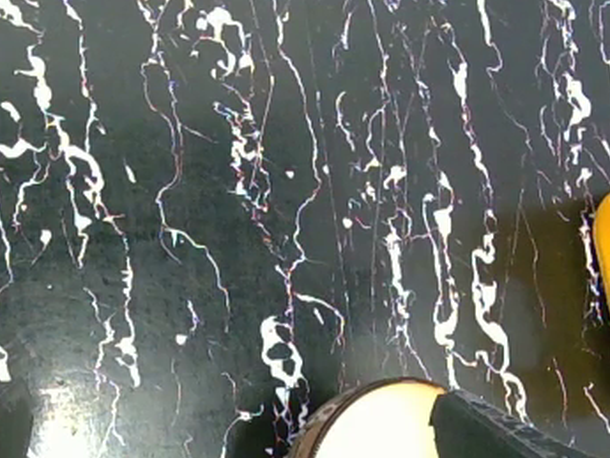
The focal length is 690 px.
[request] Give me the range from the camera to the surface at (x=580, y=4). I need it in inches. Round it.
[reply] 24
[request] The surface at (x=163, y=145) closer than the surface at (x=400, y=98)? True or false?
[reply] True
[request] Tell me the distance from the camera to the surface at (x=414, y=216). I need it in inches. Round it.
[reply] 19
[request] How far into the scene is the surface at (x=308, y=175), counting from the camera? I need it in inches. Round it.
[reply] 17
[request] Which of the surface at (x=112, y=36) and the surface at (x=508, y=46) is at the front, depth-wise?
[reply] surface at (x=112, y=36)
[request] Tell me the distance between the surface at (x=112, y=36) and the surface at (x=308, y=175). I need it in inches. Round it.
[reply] 6
